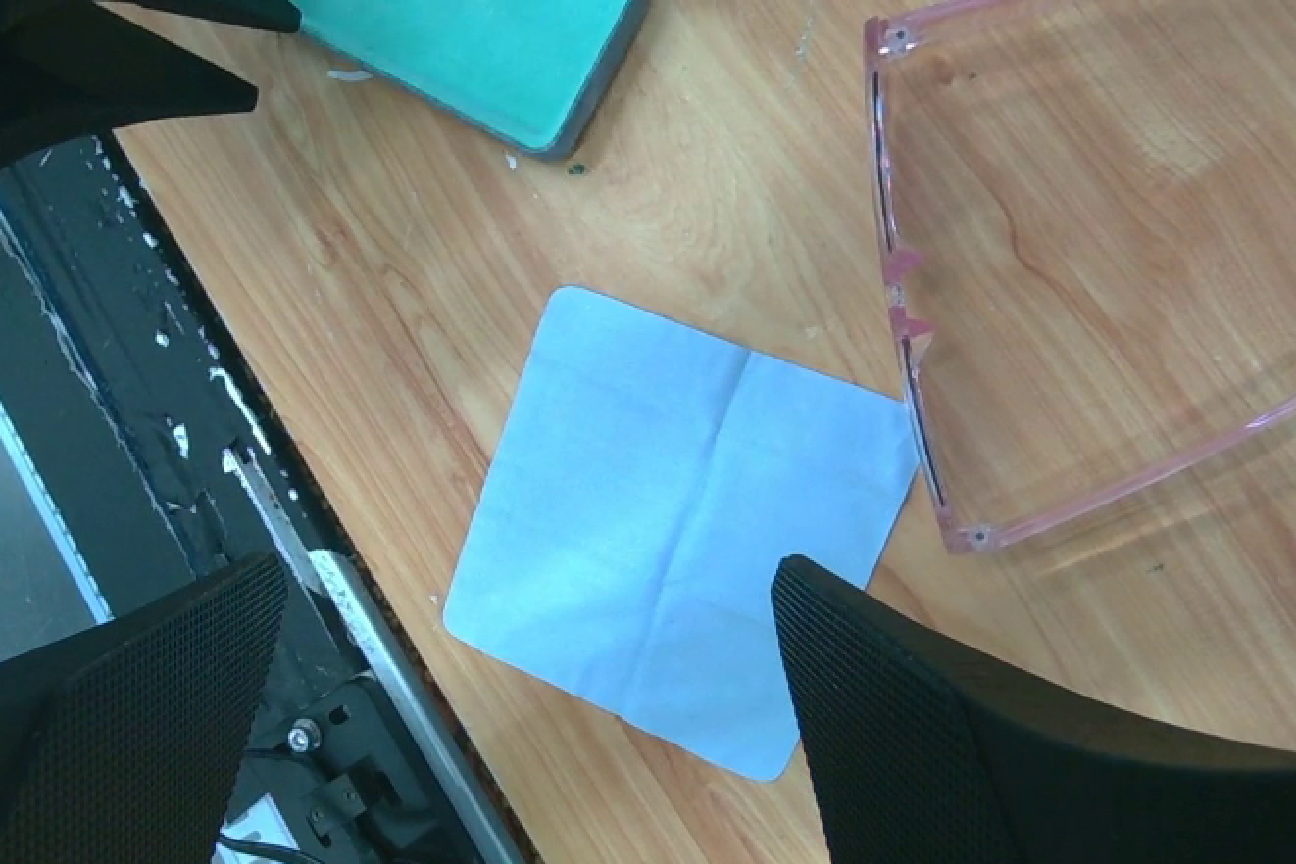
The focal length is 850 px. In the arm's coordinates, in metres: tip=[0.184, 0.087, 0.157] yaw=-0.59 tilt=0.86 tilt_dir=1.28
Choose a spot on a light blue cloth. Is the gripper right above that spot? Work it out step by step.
Light blue cloth: pixel (700, 461)
Where the gripper would land: (678, 500)
Error right in the picture ≈ 0.008 m
Error up in the picture ≈ 0.014 m
Picture right, in the arm's axes = (cos(yaw), sin(yaw)) = (cos(-0.59), sin(-0.59)) = (0.831, -0.556)
Picture up, in the arm's axes = (-sin(yaw), cos(yaw)) = (0.556, 0.831)
Move = error right × picture right + error up × picture up = 0.008 × (0.831, -0.556) + 0.014 × (0.556, 0.831) = (0.014, 0.007) m
Target = tip + move = (0.184, 0.087) + (0.014, 0.007) = (0.198, 0.094) m
Length of the move = √(0.014² + 0.007²) = 0.016 m
Lined up (within 0.02 m)? 0.016 < 0.02, so yes
